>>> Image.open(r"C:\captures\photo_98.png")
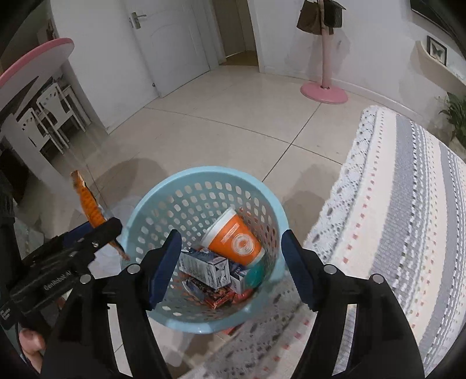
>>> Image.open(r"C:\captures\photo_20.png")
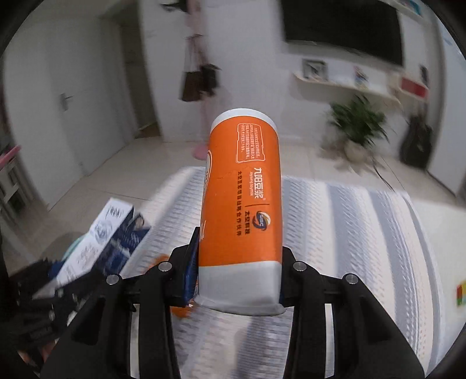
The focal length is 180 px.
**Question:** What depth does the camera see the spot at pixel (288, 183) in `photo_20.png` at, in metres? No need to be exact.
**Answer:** 0.4

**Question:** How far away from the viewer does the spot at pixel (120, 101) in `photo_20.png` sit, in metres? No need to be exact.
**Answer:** 1.9

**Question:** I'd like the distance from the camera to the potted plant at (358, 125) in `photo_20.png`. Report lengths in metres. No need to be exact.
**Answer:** 1.0

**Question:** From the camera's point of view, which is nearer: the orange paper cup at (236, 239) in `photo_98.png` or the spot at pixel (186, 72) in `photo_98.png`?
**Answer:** orange paper cup at (236, 239) in `photo_98.png`

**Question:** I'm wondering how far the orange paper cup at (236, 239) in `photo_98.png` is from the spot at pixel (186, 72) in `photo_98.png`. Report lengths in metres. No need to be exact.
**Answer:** 2.0

